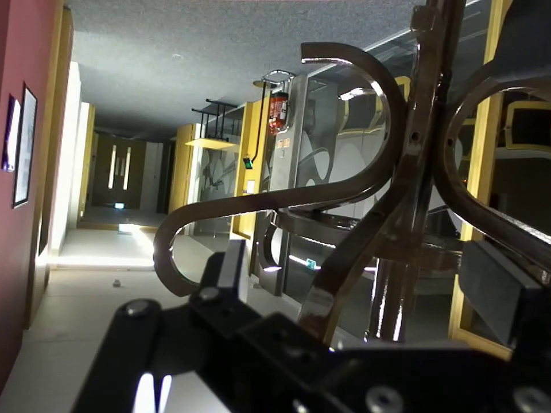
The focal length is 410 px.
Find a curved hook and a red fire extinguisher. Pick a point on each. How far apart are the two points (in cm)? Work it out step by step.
Curved hook: pixel (326, 195), depth ≈ 43.0 cm
Red fire extinguisher: pixel (278, 99), depth ≈ 584.4 cm
Difference across the image ≈ 152.3 cm
Depth difference = 584.4 − 43.0 = 541.4 cm
Straight-line distance = √(difference across the image² + depth difference²) = √(152.3² + 541.4²) = 562.4 cm
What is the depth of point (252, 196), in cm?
42.7
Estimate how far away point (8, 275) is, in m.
2.413
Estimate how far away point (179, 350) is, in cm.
11.0
